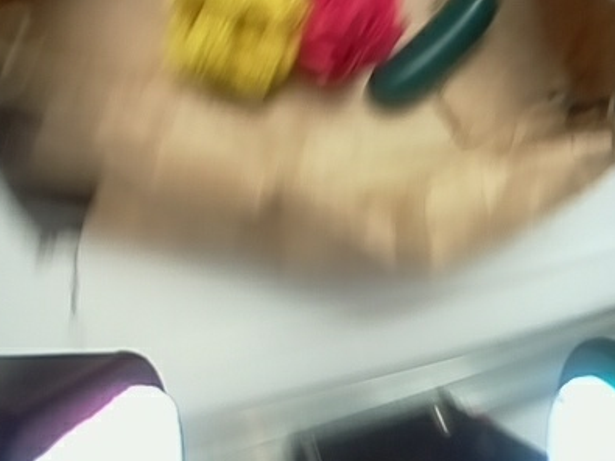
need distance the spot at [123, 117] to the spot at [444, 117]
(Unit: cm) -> Around 15.9 cm.
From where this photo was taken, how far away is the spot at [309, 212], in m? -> Around 0.127 m.
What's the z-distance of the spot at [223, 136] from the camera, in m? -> Around 0.128 m.
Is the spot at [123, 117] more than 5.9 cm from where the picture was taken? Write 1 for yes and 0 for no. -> 1
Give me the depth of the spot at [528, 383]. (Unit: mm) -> Around 244 mm.
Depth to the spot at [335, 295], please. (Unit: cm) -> Around 24.3 cm.
